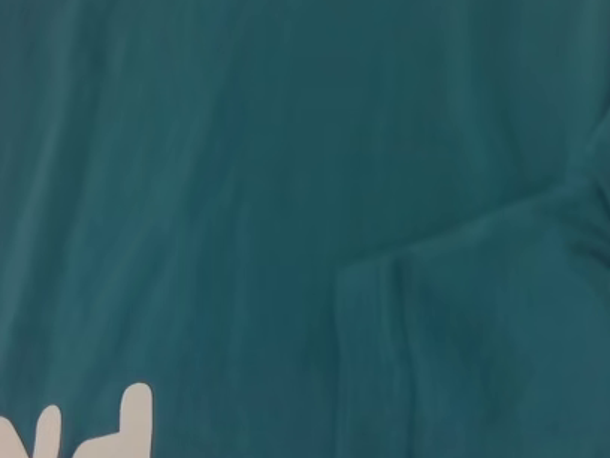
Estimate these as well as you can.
more distant of the spot at pixel (588, 172) / the spot at pixel (373, 130) ... The spot at pixel (373, 130).
deeper object, the spot at pixel (213, 48) vs the spot at pixel (381, 355) ... The spot at pixel (213, 48).
estimated depth of the spot at pixel (18, 216) ... 370 mm.
the spot at pixel (213, 48) ↔ the spot at pixel (381, 355) distance ... 157 mm.
the spot at pixel (447, 285) z distance from camera ... 263 mm.
the spot at pixel (377, 307) distance from lens ... 273 mm.
